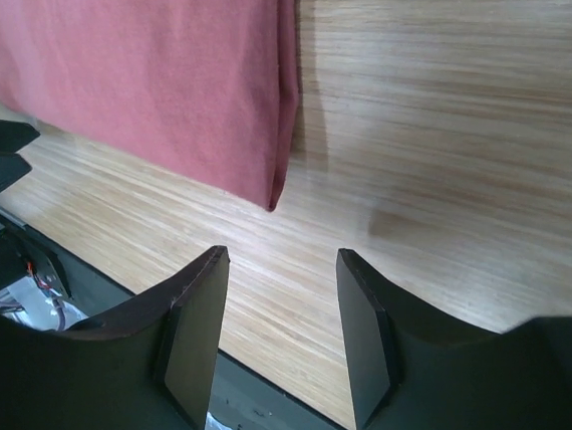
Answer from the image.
how much further back is the point at 274,414 compared to the point at 316,291
10 cm.
What's the depth of the point at 40,28 in this frame?
21 cm.
For this image, determine the depth of the point at 113,130.
21 cm.
The point at 94,283 closer than the point at 491,302?
No.
how far away is the point at 10,201 from the camera in this shot
46 cm.
